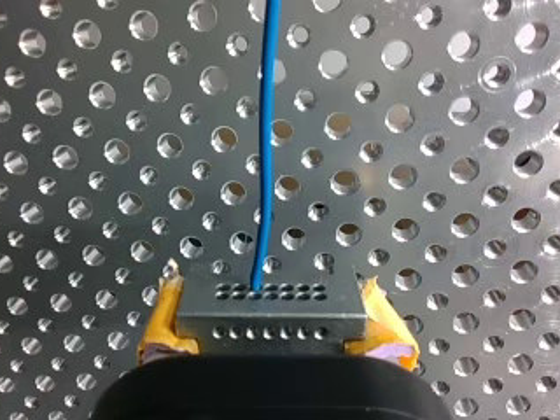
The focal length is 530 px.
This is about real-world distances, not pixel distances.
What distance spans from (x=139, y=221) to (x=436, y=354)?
12.7 cm

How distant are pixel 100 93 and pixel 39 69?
0.022m

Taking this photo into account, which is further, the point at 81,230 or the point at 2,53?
the point at 81,230

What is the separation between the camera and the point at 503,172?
18.0 cm

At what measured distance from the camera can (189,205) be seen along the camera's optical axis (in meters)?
0.196

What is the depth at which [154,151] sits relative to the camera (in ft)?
0.619

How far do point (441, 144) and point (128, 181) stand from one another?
0.112 meters

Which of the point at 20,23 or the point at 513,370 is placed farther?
the point at 513,370

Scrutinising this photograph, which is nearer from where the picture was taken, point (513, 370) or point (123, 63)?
point (123, 63)

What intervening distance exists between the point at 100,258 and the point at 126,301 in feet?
0.069

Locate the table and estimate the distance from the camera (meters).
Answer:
[459,175], 0.183 meters

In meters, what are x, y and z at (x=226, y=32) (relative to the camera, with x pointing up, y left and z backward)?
(0.058, 0.017, -0.172)

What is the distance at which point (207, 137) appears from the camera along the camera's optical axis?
185mm

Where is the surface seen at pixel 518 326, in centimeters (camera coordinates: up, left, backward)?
(-4.4, -9.0, -20.2)

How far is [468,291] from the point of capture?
19.7 centimetres

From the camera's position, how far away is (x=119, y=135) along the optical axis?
18.8 cm

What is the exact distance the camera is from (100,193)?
197mm

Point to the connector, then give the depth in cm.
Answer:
(275, 319), 11.4 cm

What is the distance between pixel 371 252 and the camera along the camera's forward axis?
19.7cm
